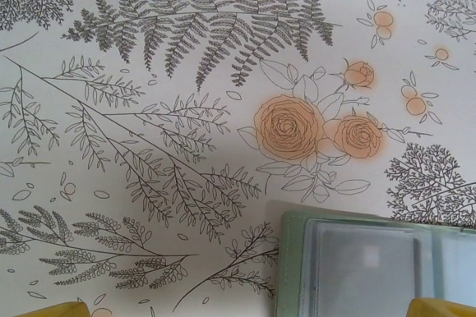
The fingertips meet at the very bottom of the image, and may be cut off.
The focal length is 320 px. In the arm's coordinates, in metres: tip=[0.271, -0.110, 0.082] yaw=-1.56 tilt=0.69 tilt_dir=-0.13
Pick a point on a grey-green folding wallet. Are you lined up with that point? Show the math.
Grey-green folding wallet: pixel (353, 273)
Going straight down, the gripper lands at: (232, 297)
Error right in the image ≈ 0.063 m
Error up in the image ≈ 0.011 m
Image right, in the arm's axes = (cos(yaw), sin(yaw)) = (cos(-1.56), sin(-1.56)) = (0.011, -1.000)
Image up, in the arm's axes = (-sin(yaw), cos(yaw)) = (1.000, 0.011)
Move = error right · image right + error up · image up = 0.063 · (0.011, -1.000) + 0.011 · (1.000, 0.011) = (0.012, -0.063) m
Goal = tip + move = (0.271, -0.110) + (0.012, -0.063) = (0.283, -0.173) m
Distance to move = √(0.012² + (-0.063)²) = 0.064 m
Lined up (within 0.02 m)? 0.064 ≥ 0.02, so no
